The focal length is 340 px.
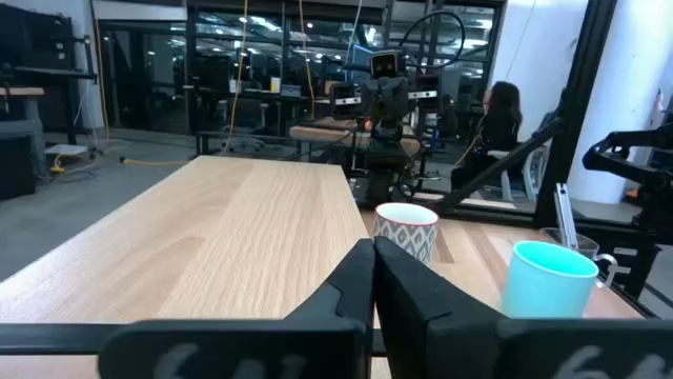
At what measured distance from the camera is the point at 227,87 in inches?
169.98

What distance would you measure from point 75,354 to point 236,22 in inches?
186.93

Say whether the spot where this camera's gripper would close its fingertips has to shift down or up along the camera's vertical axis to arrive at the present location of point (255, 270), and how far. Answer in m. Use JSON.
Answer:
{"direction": "down", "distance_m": 0.026}

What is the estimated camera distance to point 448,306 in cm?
6.2

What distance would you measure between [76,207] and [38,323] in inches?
119.39

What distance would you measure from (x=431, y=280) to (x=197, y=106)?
16.481 ft

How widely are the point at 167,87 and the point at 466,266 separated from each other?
515.6 centimetres

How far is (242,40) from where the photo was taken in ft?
13.603

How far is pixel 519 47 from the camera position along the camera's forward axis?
132.44 inches

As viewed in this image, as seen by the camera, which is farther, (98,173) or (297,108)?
(297,108)

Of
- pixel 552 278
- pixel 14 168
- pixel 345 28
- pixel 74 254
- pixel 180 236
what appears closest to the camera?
pixel 74 254

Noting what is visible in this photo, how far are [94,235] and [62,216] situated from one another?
2821 mm

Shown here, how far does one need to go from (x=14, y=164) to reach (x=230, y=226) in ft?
10.970

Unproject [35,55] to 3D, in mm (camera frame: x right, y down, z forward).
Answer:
(-2929, -1320, 3244)

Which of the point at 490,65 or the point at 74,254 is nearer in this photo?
the point at 74,254

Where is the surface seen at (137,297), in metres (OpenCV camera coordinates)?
(-0.098, 0.051, 0.164)

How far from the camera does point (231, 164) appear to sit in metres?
0.429

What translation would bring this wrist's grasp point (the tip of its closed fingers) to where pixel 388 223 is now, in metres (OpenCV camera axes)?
(0.050, 0.019, 0.312)

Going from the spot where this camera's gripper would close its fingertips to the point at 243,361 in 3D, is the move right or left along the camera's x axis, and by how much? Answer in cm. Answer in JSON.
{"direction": "left", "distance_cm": 2.0}

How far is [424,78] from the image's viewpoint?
0.565 m

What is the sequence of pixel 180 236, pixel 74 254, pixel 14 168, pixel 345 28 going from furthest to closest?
pixel 345 28 > pixel 14 168 > pixel 180 236 > pixel 74 254

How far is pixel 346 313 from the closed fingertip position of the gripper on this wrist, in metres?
0.050

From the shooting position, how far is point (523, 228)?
2.361ft

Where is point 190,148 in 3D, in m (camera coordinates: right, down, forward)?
(-1.990, -0.584, 4.532)

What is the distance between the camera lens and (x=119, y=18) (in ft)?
14.519

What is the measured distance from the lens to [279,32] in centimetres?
410.4

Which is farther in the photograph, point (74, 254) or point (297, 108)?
point (297, 108)
